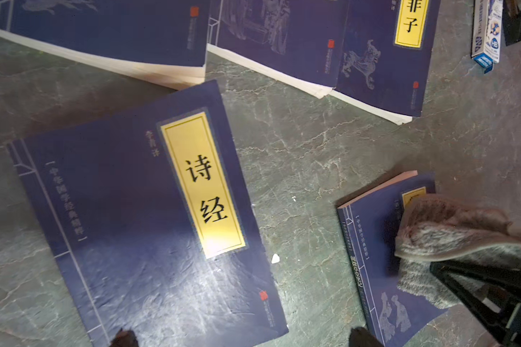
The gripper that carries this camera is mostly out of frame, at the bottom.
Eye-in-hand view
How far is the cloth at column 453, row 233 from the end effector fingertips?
0.259 meters
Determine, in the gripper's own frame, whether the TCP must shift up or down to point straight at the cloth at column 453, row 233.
down
